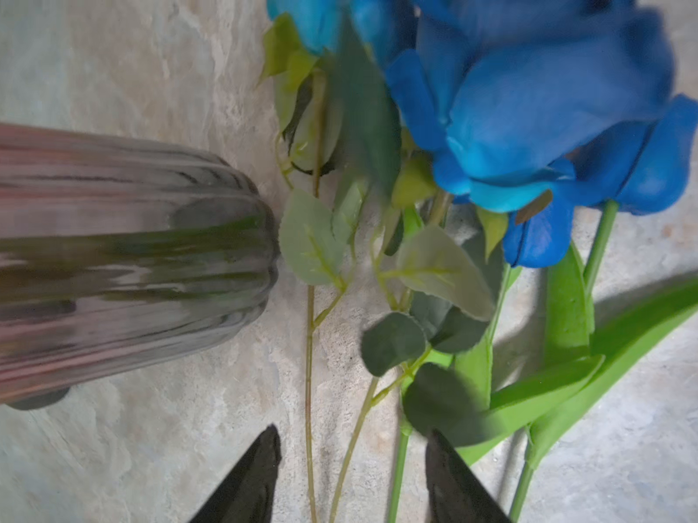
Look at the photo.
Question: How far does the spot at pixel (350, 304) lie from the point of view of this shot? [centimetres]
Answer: about 17.1 centimetres

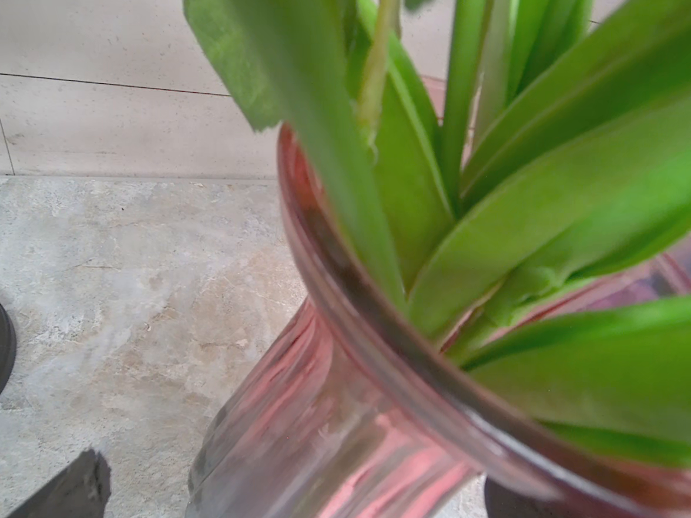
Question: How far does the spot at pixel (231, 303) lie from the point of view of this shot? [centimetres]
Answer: about 29.5 centimetres

